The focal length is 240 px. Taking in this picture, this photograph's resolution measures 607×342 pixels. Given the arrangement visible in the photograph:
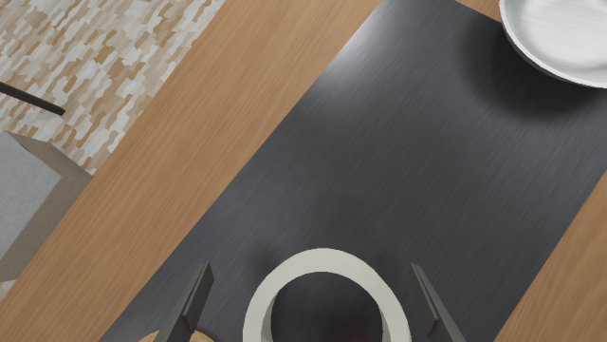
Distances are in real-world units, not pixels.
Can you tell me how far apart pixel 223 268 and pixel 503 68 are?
10.29 inches

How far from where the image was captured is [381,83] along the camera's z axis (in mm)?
195

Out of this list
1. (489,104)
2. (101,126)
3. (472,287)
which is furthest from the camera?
(101,126)

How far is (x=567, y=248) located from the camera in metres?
0.157

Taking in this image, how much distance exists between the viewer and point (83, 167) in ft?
4.304

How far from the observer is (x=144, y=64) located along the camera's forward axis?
4.621 feet

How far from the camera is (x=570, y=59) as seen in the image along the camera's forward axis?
0.581ft

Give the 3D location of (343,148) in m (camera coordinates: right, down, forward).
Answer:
(0.031, -0.017, 0.187)

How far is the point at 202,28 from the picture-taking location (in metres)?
1.412

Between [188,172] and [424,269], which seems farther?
[188,172]

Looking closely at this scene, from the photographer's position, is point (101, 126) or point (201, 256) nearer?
point (201, 256)

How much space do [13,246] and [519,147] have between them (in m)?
1.707

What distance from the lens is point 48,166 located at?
3.612ft

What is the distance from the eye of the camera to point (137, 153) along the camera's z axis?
209mm

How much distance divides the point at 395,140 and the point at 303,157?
0.233ft

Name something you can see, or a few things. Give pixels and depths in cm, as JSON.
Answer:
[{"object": "bowl", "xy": [561, 37], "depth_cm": 18.1}]

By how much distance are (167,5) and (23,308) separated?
1.819m

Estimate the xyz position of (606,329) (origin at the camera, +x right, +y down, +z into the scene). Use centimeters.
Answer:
(18.4, 9.6, 14.6)
